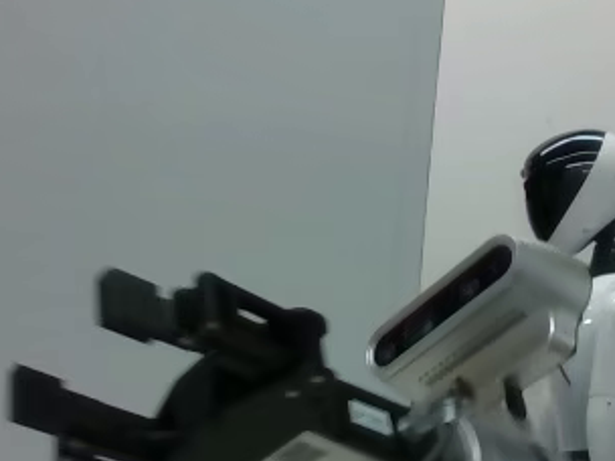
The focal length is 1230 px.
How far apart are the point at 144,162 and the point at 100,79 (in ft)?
0.204

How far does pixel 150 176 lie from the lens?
0.794 meters

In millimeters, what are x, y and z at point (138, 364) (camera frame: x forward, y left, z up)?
(783, 108, -86)

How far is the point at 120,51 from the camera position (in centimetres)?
80.4

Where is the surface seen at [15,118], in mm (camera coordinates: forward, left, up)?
(804, 192, 74)

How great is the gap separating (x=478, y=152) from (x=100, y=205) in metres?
1.884

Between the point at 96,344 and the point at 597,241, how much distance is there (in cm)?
136.6

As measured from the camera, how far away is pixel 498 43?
103.34 inches

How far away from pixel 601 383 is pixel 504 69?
0.974 metres

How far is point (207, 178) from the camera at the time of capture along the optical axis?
0.791 metres

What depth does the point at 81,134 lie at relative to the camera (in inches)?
31.50

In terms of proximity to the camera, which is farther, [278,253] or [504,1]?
[504,1]

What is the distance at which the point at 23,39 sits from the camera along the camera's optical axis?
80.9cm

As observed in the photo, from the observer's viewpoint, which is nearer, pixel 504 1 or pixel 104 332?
pixel 104 332

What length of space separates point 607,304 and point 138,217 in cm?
118.9

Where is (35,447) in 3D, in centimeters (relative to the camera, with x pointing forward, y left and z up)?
(78.2, 17.6, -14.1)

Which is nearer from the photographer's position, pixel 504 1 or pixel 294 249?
pixel 294 249

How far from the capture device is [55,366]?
786mm

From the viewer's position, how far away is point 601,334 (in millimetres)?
1837

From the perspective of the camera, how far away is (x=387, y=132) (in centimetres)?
78.6

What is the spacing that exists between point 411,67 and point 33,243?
0.873ft
